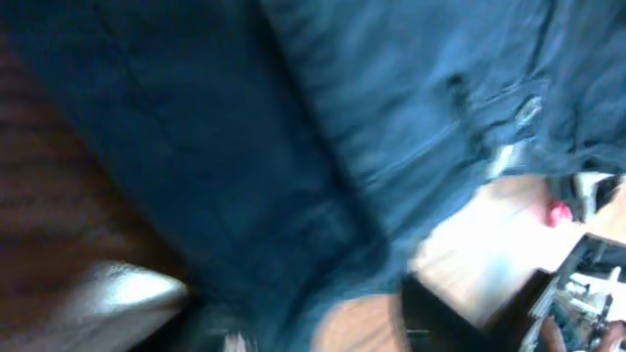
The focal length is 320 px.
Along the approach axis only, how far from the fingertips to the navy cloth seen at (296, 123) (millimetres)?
About 23 mm.

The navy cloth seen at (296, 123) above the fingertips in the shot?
Yes.

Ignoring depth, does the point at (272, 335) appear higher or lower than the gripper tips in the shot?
Lower.

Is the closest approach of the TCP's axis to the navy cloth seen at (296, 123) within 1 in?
No.

